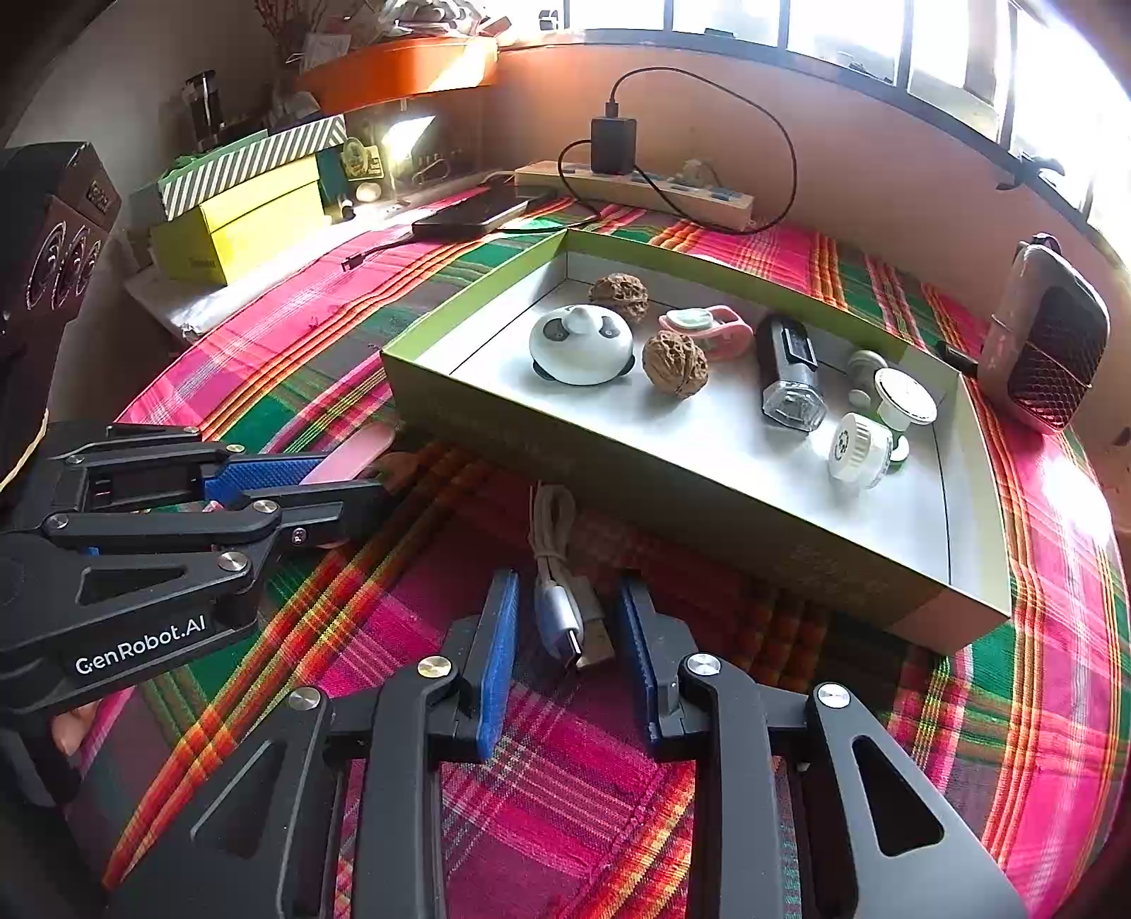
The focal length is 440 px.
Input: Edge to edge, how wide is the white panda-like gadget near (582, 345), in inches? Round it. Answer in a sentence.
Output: The width of the white panda-like gadget near (582, 345) is 2 in.
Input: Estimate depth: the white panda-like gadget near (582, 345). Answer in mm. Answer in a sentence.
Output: Relative to the camera, the white panda-like gadget near (582, 345) sits at a depth of 176 mm.
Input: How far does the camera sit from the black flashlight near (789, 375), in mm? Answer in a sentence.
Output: The black flashlight near (789, 375) sits 161 mm from the camera.
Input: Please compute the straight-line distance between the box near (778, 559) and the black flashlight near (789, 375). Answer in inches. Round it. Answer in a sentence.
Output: The black flashlight near (789, 375) lies at a distance from the box near (778, 559) of about 3 in.
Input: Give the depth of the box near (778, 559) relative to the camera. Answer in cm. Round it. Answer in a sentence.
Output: The distance between the lens and the box near (778, 559) is 11 cm.
